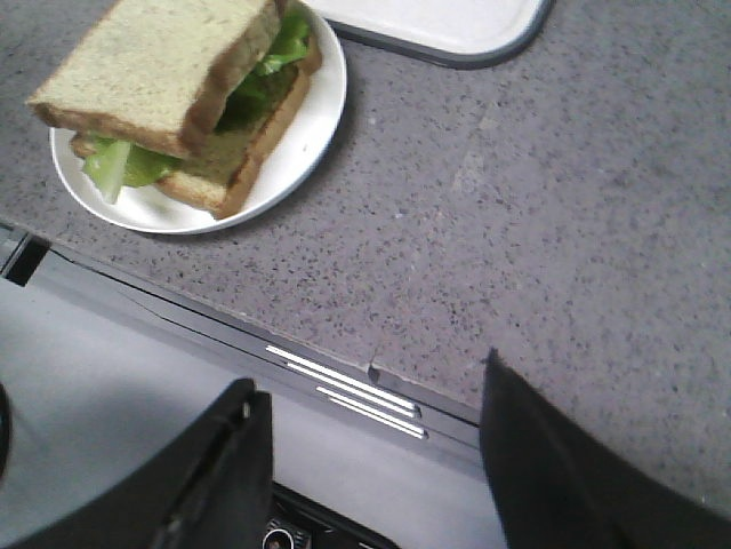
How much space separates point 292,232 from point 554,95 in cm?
17.4

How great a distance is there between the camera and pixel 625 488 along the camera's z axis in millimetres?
71

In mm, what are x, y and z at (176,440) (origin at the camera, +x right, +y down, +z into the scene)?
(-29, 28, 88)

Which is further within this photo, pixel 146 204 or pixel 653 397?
pixel 146 204

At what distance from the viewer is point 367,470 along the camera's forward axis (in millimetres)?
1072

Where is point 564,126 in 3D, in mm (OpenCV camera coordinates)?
(116, -77, 325)

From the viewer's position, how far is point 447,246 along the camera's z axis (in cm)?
30.6

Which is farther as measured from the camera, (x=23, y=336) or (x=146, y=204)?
(x=23, y=336)

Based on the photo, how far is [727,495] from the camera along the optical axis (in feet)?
0.802

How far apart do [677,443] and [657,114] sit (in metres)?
0.178

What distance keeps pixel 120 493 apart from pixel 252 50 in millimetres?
263

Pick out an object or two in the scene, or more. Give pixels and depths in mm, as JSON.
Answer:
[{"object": "plate", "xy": [291, 137], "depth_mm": 342}]

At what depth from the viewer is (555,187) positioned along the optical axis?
0.311 metres

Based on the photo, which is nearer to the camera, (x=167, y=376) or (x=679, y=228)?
(x=679, y=228)

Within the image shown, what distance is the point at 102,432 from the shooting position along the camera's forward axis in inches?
45.84

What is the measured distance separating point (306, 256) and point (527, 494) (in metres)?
0.236

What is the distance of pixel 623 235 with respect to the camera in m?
0.295

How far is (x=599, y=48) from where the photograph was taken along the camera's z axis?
0.343 meters
